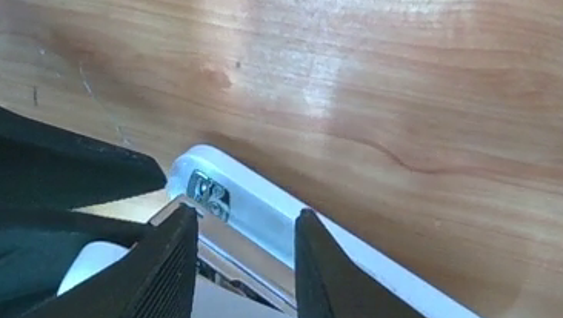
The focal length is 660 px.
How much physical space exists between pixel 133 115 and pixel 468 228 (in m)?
0.105

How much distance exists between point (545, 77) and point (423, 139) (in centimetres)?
3.3

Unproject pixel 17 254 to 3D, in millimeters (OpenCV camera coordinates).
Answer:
(-64, 23, 159)

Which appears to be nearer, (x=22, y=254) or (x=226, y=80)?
(x=22, y=254)

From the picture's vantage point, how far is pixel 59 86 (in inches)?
8.37

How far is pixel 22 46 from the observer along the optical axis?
213mm

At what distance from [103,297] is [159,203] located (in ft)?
0.397

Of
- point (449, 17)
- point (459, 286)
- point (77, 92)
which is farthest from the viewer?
point (77, 92)

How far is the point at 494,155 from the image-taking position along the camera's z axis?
163 millimetres

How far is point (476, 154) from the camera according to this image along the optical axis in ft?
0.540

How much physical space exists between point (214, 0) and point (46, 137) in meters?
0.058

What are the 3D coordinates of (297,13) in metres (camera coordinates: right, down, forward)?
(0.004, -0.038, 0.169)

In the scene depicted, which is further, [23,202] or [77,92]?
[77,92]

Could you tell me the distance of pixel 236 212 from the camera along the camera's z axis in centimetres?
18.8

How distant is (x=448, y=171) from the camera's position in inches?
6.67

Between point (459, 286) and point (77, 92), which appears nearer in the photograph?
point (459, 286)

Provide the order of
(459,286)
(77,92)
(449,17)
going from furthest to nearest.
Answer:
1. (77,92)
2. (459,286)
3. (449,17)

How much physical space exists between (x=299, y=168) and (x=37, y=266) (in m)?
0.074

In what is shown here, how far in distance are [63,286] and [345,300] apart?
9.6 centimetres

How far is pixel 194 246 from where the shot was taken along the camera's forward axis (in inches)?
5.37

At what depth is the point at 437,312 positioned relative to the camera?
0.170 meters

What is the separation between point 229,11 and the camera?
6.96 inches

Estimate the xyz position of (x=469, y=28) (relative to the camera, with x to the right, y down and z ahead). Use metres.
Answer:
(0.044, -0.030, 0.153)
